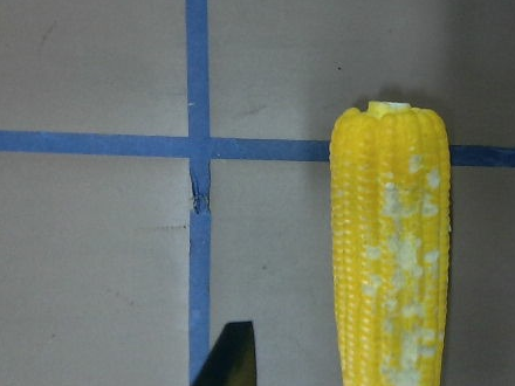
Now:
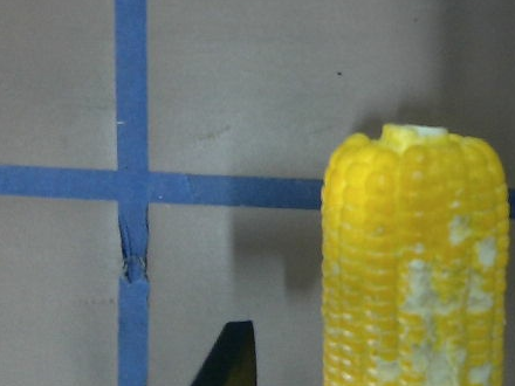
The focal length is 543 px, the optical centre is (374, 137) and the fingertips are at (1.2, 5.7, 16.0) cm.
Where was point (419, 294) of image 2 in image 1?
[391, 204]
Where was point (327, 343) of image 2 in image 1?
[335, 243]
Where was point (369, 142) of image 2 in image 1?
[359, 112]
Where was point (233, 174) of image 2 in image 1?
[268, 138]
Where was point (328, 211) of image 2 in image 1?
[334, 156]
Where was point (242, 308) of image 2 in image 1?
[276, 229]
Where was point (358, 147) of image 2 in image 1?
[352, 116]
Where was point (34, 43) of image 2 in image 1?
[130, 51]
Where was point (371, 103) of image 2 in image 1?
[361, 88]
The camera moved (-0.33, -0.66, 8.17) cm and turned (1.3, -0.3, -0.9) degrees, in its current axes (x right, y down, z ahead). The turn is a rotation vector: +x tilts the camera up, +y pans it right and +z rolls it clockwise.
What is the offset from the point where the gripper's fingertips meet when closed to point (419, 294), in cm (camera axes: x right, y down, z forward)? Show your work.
In image 1: (391, 204)
Lens distortion: small
Without the rotation = (391, 204) rotated by (-1.3, 0.3, 0.9) degrees = (393, 217)
Disparity in y = 217 − 294 = -77 px
Pixels from centre = 217 − 137 = 80 px
Depth = (focal length × move down − pixels from centre × move ahead) / disparity = (543 × (-0.66) − 80 × 8.17) / (-77) = (-358.38 − 653.6) / (-77) = -1011.98 / (-77) = 13.1 cm
Right of the camera = (x − centre x) × depth / focal length = (419 − 374) × 13.1 / 543 = 1.1 cm
Down from the camera = (y − centre y) × depth / focal length = (294 − 137) × 13.1 / 543 = 3.8 cm
Offset = (right, down, depth) − fingertips = (1.1, 3.8, 13.1) − (1.2, 5.7, 16.0) = (-0.1, -1.9, -2.9) cm
Between the fingers? no
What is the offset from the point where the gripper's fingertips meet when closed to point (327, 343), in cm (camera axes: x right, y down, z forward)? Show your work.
In image 1: (335, 243)
Lens distortion: small
Without the rotation = (335, 243) rotated by (-1.3, 0.3, 0.9) degrees = (336, 255)
Disparity in y = 255 − 343 = -88 px
Pixels from centre = 255 − 137 = 118 px
Depth = (focal length × move down − pixels from centre × move ahead) / disparity = (543 × (-0.66) − 118 × 8.17) / (-88) = (-358.38 − 964.06) / (-88) = -1322.44 / (-88) = 15.0 cm
Right of the camera = (x − centre x) × depth / focal length = (327 − 374) × 15.0 / 543 = -1.3 cm
Down from the camera = (y − centre y) × depth / focal length = (343 − 137) × 15.0 / 543 = 5.7 cm
Offset = (right, down, depth) − fingertips = (-1.3, 5.7, 15.0) − (1.2, 5.7, 16.0) = (-2.5, 0.0, -1.0) cm
Between the fingers? maybe
